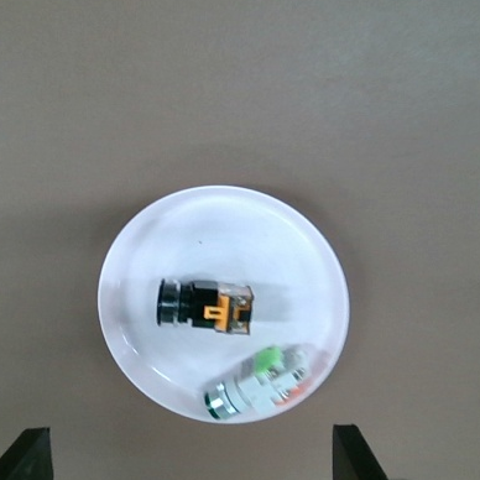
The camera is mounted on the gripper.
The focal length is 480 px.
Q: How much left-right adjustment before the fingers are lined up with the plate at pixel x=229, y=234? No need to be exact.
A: 2 centimetres right
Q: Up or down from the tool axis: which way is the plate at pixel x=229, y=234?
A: up
